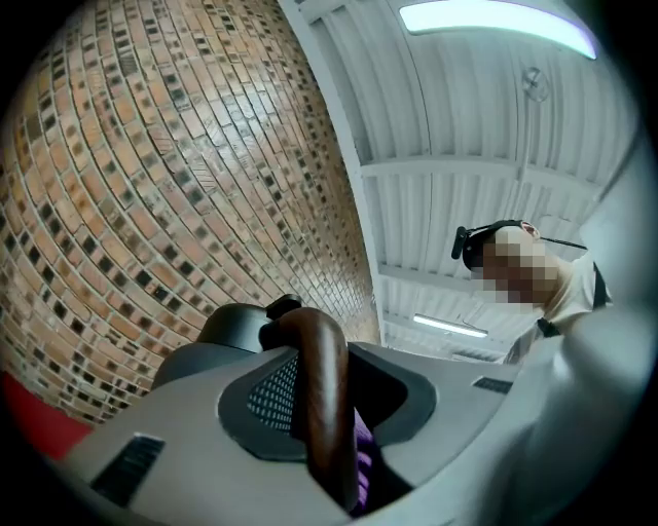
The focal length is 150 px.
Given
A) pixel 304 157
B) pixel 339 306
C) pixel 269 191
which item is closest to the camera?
pixel 269 191

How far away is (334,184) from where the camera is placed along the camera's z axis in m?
1.031

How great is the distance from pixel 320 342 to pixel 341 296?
1.351 meters

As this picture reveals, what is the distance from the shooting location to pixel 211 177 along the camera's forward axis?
0.447 m

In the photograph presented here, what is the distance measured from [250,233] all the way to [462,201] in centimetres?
177.0

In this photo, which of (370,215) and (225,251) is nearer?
(225,251)

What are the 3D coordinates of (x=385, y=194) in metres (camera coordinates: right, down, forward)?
(0.675, -0.702, 1.584)

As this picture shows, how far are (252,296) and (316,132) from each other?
1007mm

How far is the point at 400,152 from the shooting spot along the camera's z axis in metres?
1.196

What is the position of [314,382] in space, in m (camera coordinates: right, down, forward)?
(-0.006, 0.071, 0.073)

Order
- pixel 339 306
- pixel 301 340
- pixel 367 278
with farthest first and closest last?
1. pixel 367 278
2. pixel 339 306
3. pixel 301 340

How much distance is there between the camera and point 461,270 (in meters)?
1.633

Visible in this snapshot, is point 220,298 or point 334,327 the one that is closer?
point 334,327

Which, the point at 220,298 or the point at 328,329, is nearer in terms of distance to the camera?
the point at 328,329

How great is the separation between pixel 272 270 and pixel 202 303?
0.351m

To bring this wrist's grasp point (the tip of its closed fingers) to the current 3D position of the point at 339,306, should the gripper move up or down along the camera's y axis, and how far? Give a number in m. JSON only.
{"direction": "down", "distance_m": 0.403}

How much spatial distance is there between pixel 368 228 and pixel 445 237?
3.019 ft

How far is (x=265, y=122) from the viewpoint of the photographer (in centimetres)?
54.8

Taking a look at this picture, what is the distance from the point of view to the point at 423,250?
1802mm

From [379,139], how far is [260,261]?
4.914ft

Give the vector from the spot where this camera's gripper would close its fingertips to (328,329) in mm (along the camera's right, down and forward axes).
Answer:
(-5, -8, -17)

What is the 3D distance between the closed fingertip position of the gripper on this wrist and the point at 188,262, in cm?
58.2

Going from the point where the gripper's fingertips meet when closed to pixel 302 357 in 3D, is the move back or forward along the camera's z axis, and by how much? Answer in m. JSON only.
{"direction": "back", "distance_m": 0.025}

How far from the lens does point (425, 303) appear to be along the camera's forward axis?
249.5cm

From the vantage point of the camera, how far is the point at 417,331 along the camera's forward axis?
3006 millimetres

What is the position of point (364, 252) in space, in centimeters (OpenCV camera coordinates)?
(43.8, -6.1, 165.1)

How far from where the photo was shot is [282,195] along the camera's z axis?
0.713m
